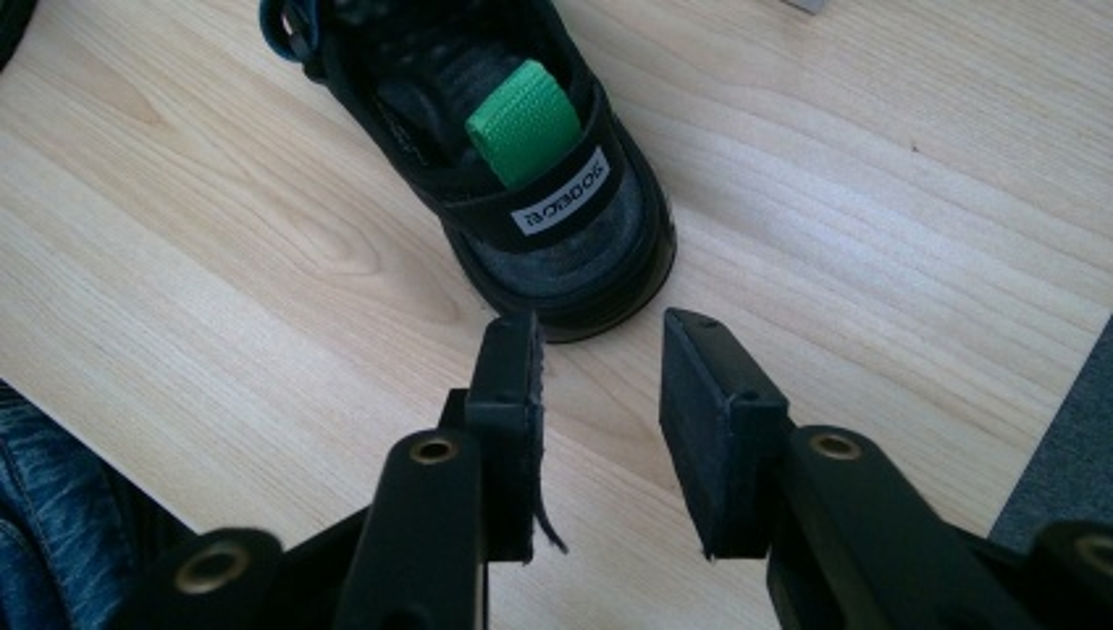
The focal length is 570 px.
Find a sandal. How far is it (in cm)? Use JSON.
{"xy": [458, 74], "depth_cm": 19.6}
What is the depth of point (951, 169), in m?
0.192
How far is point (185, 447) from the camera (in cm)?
21.4
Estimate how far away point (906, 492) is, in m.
0.062
